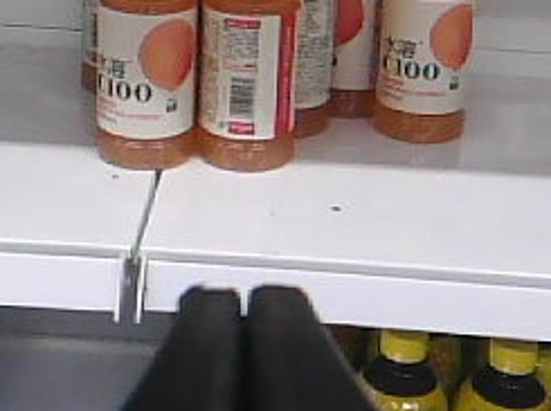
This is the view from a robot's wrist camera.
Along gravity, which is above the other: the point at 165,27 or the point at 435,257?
the point at 165,27
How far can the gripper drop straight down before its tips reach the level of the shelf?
about 9 in
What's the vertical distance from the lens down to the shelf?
about 12 in
